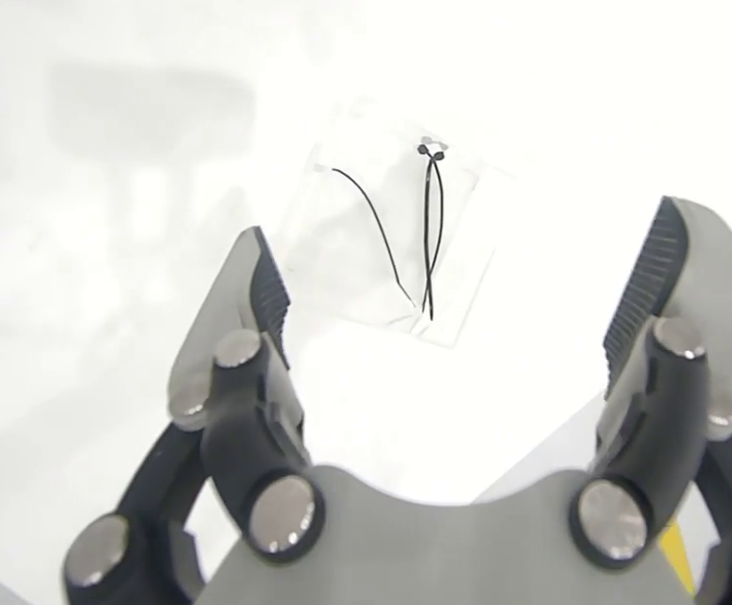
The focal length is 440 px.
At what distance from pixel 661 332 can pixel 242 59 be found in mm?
194

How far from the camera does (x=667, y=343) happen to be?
0.07 meters

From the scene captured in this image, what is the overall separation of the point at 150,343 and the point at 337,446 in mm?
113

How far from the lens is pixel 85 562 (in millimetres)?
79

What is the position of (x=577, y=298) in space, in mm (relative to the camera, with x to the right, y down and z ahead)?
(146, -3, 281)

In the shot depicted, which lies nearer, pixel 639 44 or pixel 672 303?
pixel 672 303

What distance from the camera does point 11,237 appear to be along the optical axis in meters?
0.20

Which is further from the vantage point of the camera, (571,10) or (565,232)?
(565,232)

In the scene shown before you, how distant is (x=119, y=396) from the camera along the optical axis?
0.23 meters

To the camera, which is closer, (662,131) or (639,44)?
(639,44)

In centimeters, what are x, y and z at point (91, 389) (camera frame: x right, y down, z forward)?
(-11.5, 3.3, 22.8)

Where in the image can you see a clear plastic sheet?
(334, 256)

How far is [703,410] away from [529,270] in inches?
8.33

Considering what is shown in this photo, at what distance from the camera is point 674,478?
5.9cm

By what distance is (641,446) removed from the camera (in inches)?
2.42

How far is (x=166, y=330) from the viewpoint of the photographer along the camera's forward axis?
0.740 ft

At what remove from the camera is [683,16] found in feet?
0.72

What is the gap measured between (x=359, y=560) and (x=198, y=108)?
0.614 feet
